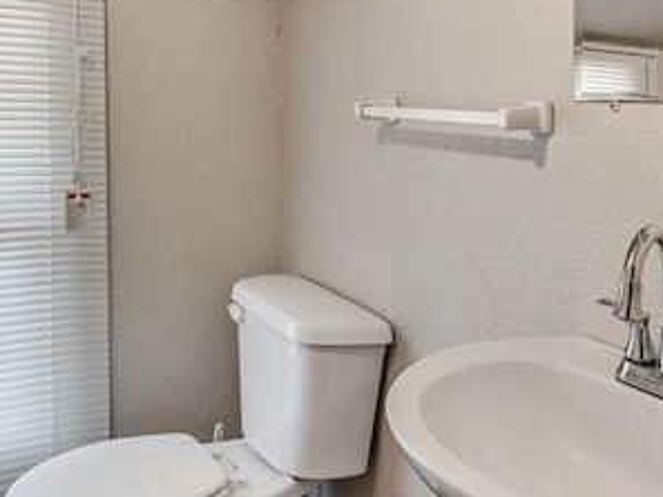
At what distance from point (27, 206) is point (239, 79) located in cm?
70

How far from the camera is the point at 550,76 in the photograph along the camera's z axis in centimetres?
115

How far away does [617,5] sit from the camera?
1.04m

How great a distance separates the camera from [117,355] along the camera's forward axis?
1981 mm

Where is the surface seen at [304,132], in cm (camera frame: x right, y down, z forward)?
(-8, -34, 198)

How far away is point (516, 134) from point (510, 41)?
0.17 metres

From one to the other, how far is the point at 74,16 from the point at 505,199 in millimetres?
1247

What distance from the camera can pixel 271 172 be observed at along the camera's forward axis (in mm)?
2141

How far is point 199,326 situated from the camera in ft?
6.85

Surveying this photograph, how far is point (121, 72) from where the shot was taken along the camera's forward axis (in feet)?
6.14

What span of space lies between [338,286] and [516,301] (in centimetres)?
66

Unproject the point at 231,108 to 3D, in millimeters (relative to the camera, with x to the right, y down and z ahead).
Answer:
(-306, -432, 2044)

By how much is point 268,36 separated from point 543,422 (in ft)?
4.73

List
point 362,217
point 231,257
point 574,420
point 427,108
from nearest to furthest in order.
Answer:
point 574,420
point 427,108
point 362,217
point 231,257

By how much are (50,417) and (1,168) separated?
2.22ft

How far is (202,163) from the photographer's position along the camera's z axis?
2018 millimetres

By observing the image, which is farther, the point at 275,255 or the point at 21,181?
the point at 275,255

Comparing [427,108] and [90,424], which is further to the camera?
[90,424]

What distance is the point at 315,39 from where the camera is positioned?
1.87m

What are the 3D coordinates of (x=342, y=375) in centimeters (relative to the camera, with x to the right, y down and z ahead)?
(2, 28, 162)

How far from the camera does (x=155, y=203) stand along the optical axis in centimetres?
197

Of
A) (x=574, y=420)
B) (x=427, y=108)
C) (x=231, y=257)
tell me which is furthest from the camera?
(x=231, y=257)

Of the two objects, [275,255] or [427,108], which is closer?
[427,108]
